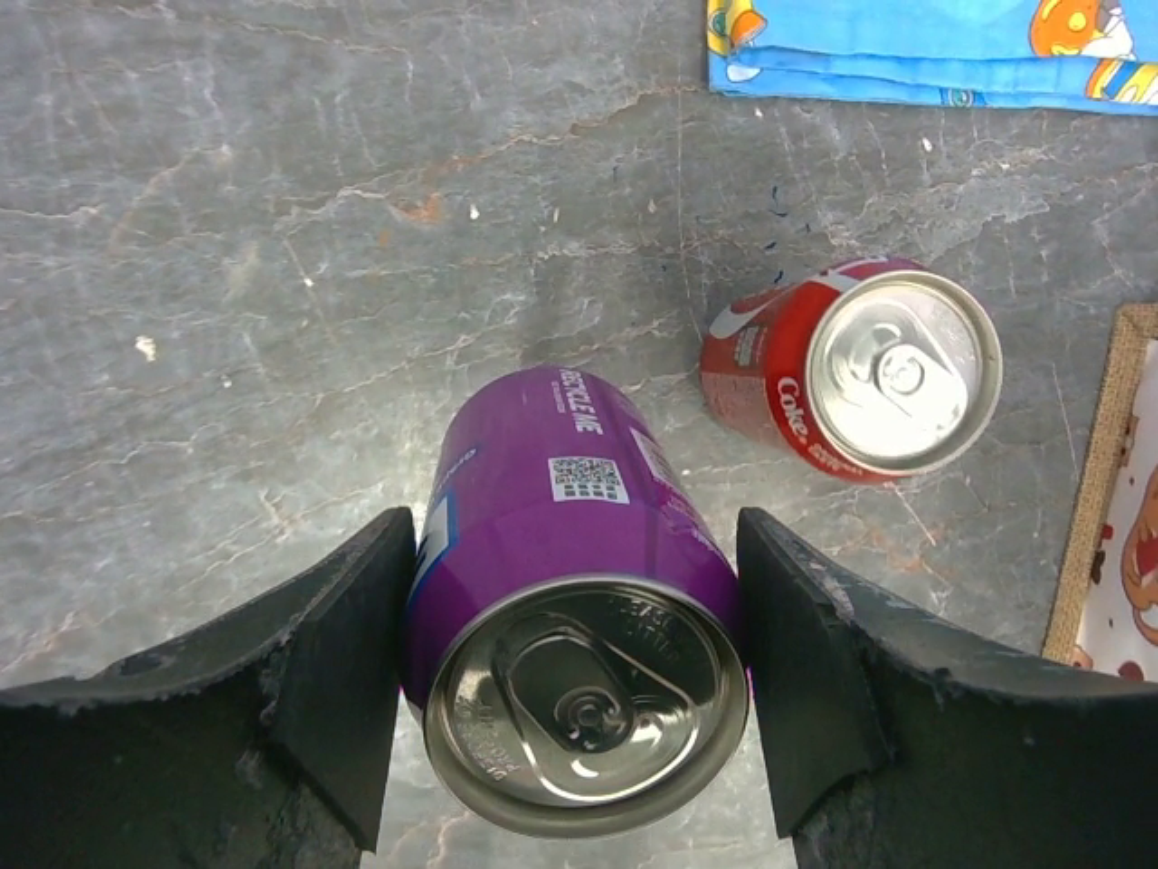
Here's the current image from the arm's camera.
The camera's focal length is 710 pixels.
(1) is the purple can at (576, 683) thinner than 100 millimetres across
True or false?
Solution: true
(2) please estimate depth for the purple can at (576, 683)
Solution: 110 millimetres
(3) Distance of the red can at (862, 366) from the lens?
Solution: 185 millimetres
